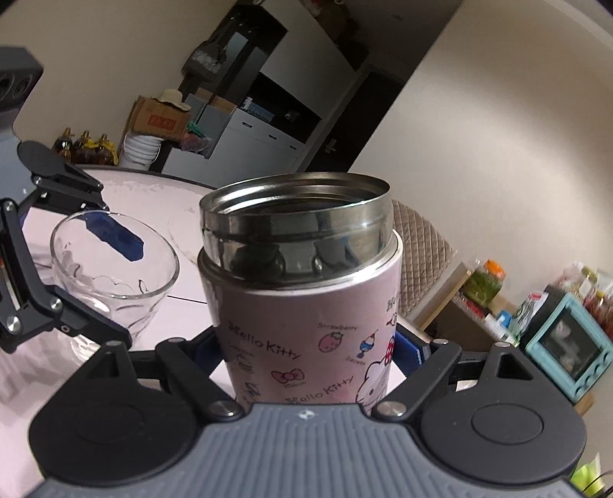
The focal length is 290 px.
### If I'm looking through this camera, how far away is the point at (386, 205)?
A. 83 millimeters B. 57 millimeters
A

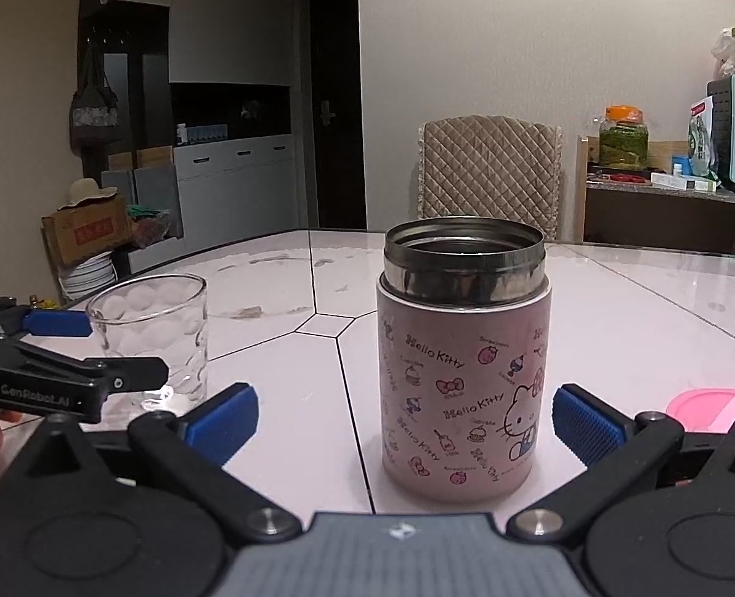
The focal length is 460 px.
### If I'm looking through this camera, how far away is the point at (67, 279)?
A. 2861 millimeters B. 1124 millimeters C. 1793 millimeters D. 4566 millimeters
C

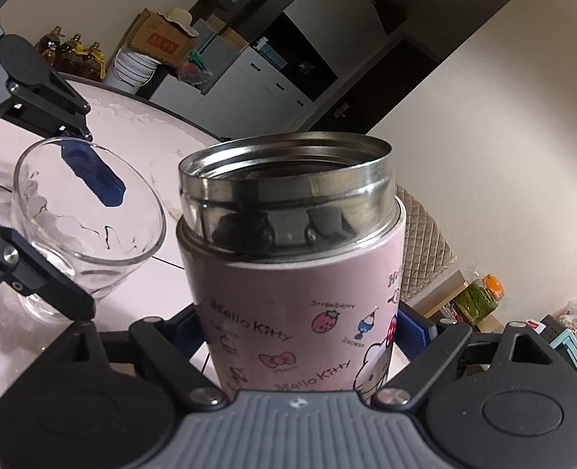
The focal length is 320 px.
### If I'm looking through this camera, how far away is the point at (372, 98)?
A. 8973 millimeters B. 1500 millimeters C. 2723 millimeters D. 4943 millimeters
C

